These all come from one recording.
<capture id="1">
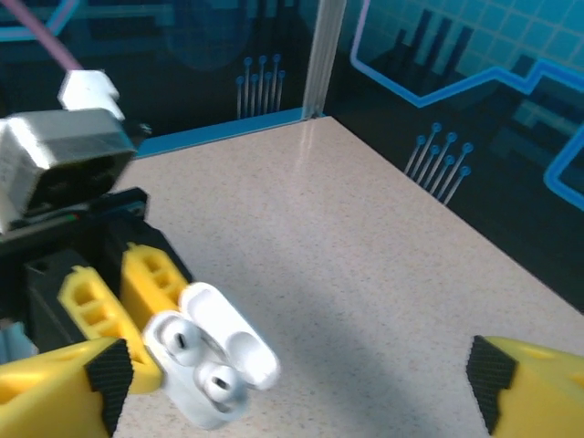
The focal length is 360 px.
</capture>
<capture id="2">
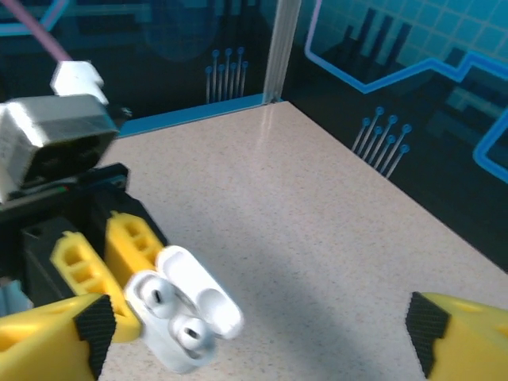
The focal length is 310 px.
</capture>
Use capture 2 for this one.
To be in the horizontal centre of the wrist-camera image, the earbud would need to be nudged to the right.
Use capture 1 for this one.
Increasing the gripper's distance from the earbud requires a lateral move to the right.
